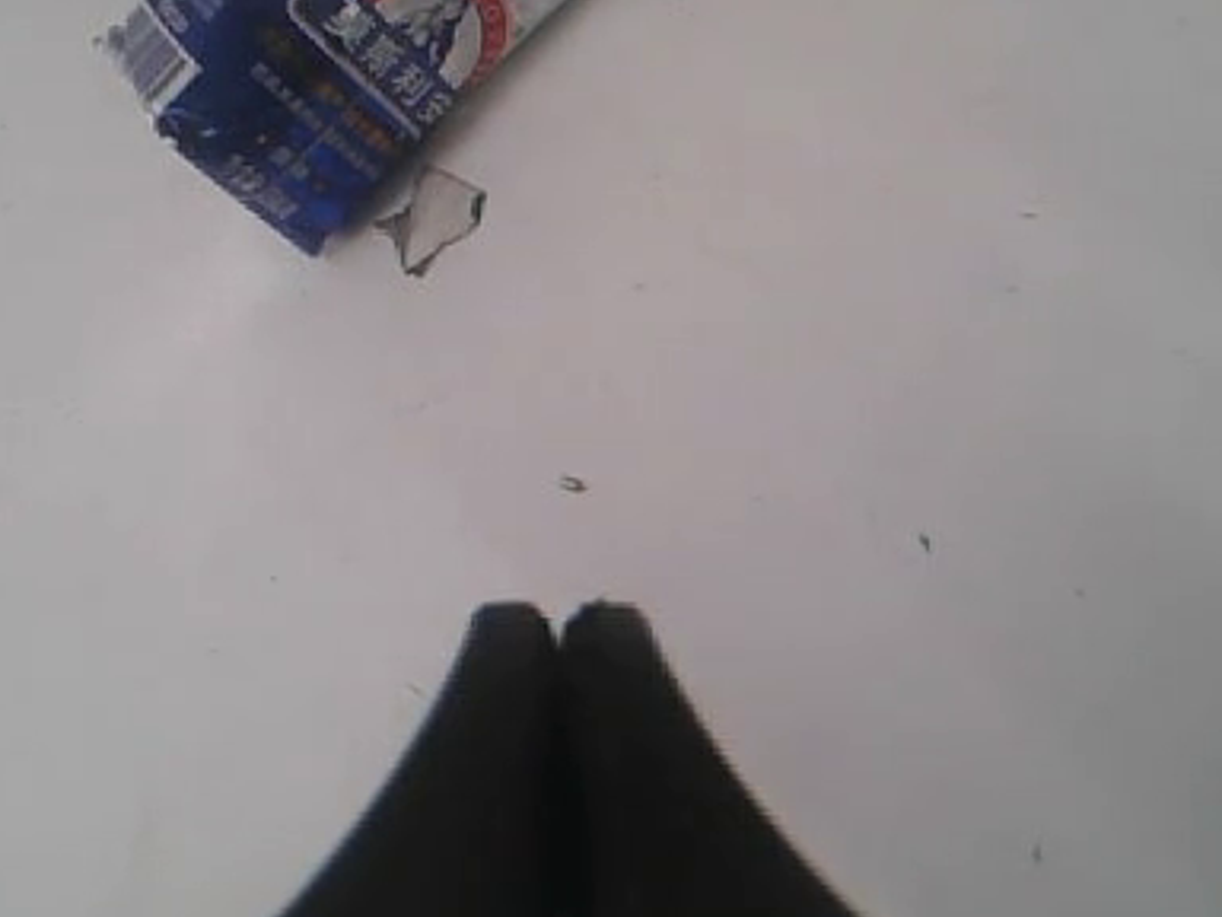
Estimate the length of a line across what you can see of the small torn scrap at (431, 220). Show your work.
True size ≈ 2.0 cm
Opposite edges: (399, 258), (466, 181)
Size in pixels = √((466 - 399)² + (258 - 181)²) = 102 px
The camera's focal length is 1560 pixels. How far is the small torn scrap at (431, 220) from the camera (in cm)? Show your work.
Distance from the camera = focal length · true size / size in pixels = 1560 · 2.0 / 102 = 30.6 cm
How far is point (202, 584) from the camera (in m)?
0.287
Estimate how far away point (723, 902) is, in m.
0.077
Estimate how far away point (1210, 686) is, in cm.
19.2
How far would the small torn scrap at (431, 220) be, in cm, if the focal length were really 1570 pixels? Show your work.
Distance from the camera = focal length · true size / size in pixels = 1570 · 2.0 / 102 = 30.8 cm
